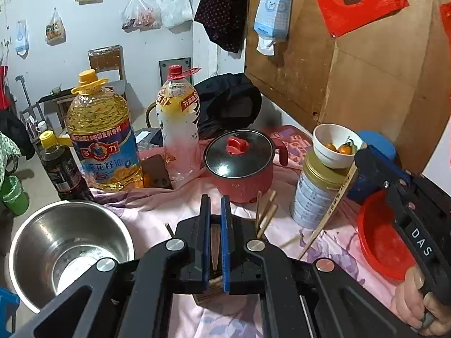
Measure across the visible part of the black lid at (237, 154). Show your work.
True size ≈ 17.0 cm
Edges: (205, 162), (274, 145)
Apparent size = √((274 − 205)² + (162 − 145)²) = 71 px
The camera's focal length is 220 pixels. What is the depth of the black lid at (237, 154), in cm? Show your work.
Depth = focal length × true size / apparent size = 220 × 17.0 / 71 = 52.7 cm
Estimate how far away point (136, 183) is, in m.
0.583
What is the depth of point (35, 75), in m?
1.798
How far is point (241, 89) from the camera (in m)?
0.890
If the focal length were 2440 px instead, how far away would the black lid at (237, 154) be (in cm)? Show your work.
Depth = focal length × true size / apparent size = 2440 × 17.0 / 71 = 584.2 cm
